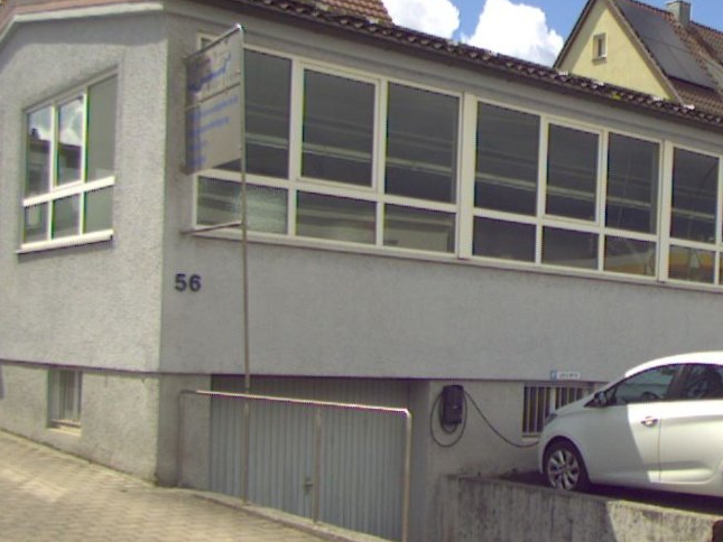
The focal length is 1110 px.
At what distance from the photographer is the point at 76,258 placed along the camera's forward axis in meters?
13.0

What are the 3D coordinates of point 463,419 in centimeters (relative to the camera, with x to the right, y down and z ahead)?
(118, 163, 1264)

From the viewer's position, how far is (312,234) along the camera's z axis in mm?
11943

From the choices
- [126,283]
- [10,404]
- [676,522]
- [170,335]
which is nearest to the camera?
[676,522]

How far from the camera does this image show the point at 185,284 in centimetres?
1104

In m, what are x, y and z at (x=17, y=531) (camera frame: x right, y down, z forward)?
(-2.49, 1.85, 8.44)

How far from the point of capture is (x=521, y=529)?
449 inches

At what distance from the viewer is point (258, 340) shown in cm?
1146

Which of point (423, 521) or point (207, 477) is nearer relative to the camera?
point (207, 477)

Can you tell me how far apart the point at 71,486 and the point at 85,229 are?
331 cm

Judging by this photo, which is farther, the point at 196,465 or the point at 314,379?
the point at 314,379

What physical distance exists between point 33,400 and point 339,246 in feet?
15.3

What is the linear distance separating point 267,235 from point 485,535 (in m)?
3.87

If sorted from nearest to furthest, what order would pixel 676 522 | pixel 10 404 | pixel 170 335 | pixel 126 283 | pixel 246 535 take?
pixel 246 535
pixel 676 522
pixel 170 335
pixel 126 283
pixel 10 404

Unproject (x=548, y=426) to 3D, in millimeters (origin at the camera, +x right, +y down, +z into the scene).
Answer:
(2131, 1689, 12377)

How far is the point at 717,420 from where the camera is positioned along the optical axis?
1025 cm

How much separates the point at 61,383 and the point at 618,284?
22.7 ft

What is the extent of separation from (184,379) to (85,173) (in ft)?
10.2

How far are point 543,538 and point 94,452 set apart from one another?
4.89 meters

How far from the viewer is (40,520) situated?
8919mm

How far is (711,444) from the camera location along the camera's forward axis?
33.8 feet

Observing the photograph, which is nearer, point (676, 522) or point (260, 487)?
point (676, 522)

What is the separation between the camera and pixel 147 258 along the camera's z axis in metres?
11.3
